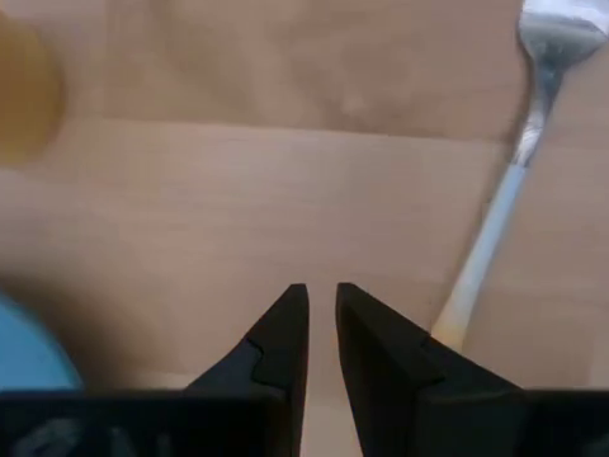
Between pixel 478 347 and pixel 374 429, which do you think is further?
pixel 478 347

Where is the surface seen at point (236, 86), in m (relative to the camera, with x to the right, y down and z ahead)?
(-0.023, -0.048, 0.138)

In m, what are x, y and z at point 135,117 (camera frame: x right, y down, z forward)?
(-0.061, -0.040, 0.144)

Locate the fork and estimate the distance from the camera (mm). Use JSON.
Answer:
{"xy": [506, 191], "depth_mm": 129}

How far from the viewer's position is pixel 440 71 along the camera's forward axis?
0.128 metres

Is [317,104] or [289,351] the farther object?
[317,104]

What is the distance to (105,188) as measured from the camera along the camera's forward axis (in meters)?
0.148

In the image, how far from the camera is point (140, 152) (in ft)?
0.476

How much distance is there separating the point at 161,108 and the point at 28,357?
116mm

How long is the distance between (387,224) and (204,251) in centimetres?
6.4

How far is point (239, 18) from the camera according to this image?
13.5 centimetres

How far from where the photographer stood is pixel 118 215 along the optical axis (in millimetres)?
149

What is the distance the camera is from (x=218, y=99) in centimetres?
13.9

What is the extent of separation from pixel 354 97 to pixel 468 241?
59mm

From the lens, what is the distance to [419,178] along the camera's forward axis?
132 mm

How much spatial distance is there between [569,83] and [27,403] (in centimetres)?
14.7

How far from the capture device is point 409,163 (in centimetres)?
13.2
